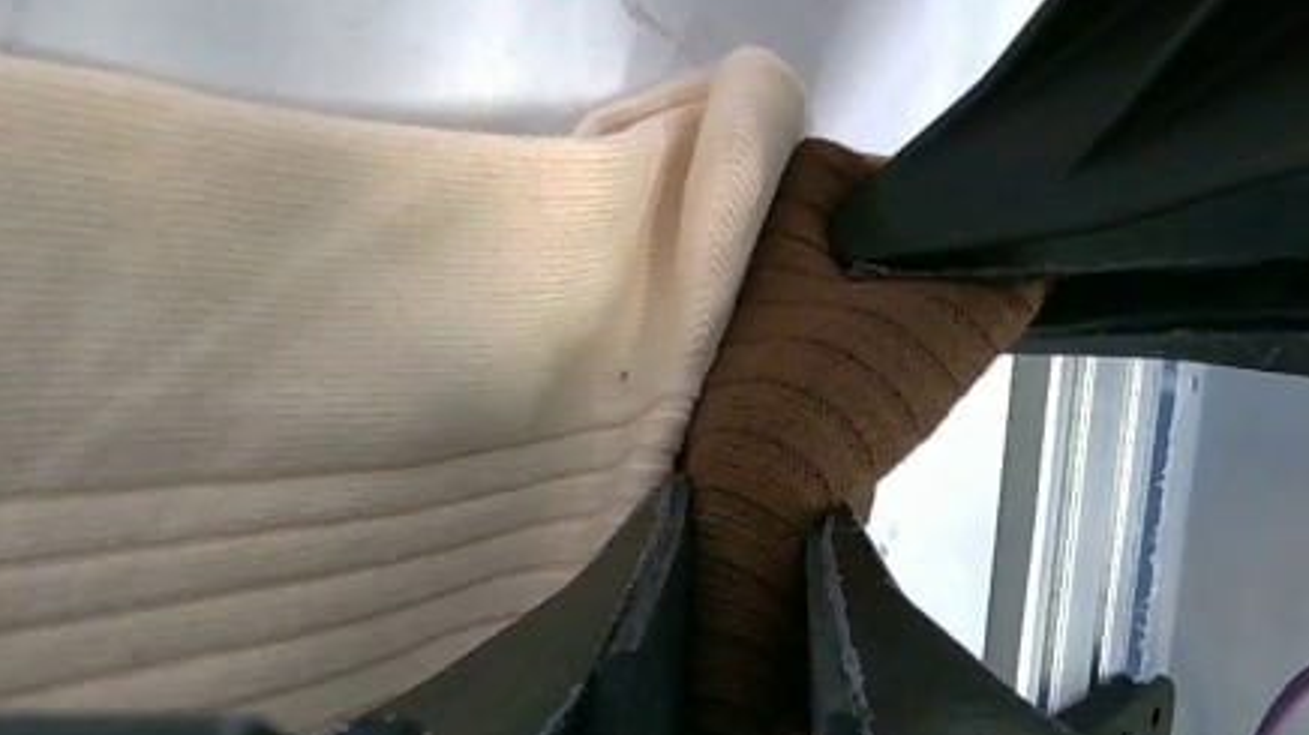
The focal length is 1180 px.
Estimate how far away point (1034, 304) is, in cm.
15.2
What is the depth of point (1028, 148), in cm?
15.1
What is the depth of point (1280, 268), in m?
0.135
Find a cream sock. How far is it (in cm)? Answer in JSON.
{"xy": [241, 403], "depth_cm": 12.3}
